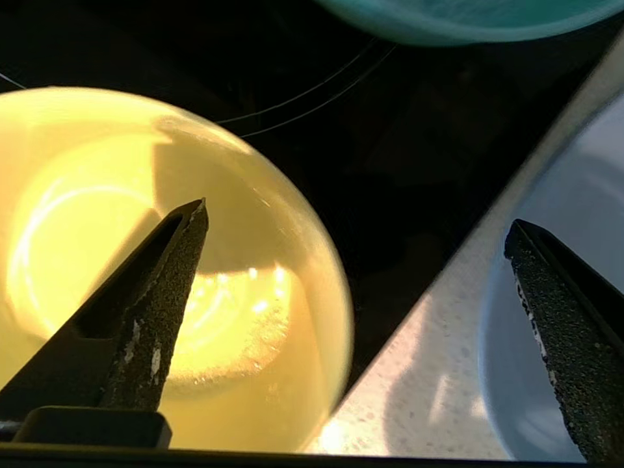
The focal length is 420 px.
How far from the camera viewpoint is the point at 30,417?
5.9cm

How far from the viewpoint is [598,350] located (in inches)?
3.06

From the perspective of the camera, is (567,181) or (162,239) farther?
(567,181)

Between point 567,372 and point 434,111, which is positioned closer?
point 567,372

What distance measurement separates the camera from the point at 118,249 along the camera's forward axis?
148 mm

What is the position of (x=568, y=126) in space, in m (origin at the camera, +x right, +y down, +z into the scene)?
(0.089, -0.037, 0.145)

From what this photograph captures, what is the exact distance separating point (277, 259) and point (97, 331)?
8.2 cm

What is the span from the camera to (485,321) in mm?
157

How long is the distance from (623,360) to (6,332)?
0.565 feet

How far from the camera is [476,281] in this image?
15.8 centimetres

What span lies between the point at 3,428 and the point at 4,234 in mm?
99

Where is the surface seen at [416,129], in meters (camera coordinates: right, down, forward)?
(0.035, -0.035, 0.141)

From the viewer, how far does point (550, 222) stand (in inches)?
5.82

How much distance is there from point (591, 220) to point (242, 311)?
0.132 m

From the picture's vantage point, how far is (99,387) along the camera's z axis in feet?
0.214

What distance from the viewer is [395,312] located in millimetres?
159

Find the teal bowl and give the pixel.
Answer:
(473, 19)
